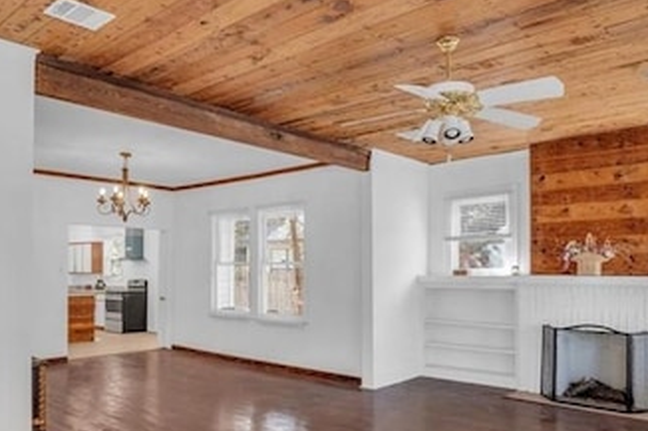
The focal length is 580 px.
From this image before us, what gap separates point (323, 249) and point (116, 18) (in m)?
4.43

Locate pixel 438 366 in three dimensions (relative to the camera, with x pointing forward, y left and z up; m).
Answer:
(7.08, -1.37, -1.86)

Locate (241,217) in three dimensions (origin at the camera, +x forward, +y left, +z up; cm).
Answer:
(833, 121, -5)

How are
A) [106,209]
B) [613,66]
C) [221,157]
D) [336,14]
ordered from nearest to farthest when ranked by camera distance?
1. [336,14]
2. [613,66]
3. [221,157]
4. [106,209]

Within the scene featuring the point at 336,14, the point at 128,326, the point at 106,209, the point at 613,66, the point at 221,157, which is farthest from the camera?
the point at 128,326

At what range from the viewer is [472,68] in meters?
3.98

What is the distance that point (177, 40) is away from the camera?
11.3ft

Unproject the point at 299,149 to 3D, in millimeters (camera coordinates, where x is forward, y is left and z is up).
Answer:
(5682, 259, 615)

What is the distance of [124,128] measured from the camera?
5.13m

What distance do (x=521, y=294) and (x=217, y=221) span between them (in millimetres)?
4337

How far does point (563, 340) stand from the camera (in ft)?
20.0

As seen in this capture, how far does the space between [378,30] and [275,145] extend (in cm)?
224

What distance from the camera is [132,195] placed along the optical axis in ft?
27.7

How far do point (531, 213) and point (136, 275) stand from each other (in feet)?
27.5

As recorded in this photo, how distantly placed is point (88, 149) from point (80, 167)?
4.17 feet

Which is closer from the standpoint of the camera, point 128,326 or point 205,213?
point 205,213

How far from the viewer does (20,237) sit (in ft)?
10.9

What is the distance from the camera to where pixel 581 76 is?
4.23 m

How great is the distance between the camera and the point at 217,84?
13.9 feet

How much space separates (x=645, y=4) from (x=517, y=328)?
13.1 feet

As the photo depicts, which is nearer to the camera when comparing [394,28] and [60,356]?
[394,28]

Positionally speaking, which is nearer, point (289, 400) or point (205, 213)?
point (289, 400)

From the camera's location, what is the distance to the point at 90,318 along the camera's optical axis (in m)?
9.70
